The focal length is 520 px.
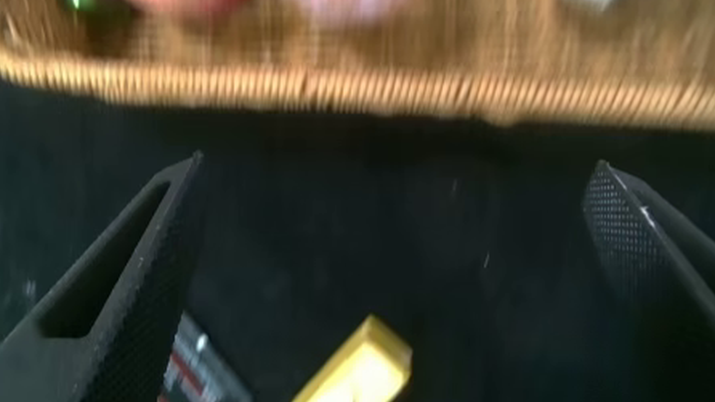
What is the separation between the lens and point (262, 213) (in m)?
0.26

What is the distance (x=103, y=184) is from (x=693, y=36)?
29.0 centimetres

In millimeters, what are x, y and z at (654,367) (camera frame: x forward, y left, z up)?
(97, -56, -32)

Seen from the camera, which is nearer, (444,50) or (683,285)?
(683,285)

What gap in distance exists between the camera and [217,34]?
248mm

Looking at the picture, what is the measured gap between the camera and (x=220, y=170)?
26.1 cm

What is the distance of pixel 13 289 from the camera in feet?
0.91

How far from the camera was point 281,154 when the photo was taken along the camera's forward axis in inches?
10.12

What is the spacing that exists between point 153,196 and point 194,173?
0.48 inches

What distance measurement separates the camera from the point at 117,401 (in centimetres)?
7.7

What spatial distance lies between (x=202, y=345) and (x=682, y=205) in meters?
0.24

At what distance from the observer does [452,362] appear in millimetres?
257

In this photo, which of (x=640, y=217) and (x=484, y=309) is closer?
(x=640, y=217)

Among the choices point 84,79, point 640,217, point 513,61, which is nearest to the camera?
point 640,217

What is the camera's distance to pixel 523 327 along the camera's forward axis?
251mm

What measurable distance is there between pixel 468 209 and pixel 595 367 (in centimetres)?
9.8

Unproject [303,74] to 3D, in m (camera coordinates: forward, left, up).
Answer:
(0.184, 0.019, 0.045)
